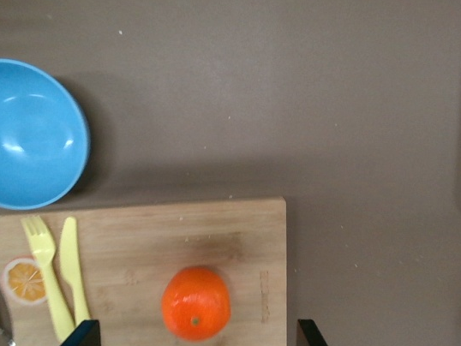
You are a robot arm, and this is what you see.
From the camera's view, the cutting board at x=134, y=247 is located, with respect to the hand, on the left.
Measured along the camera's axes, the move that sends the blue bowl at x=16, y=142 to where the cutting board at x=134, y=247 is comes to 0.113 metres right, 0.111 metres down and 0.033 metres forward.
Looking at the gripper, you'd find the orange at x=195, y=307 off to the left in this shot.
The vertical direction in the picture that takes the blue bowl at x=16, y=142 to the orange at x=195, y=307 is down.
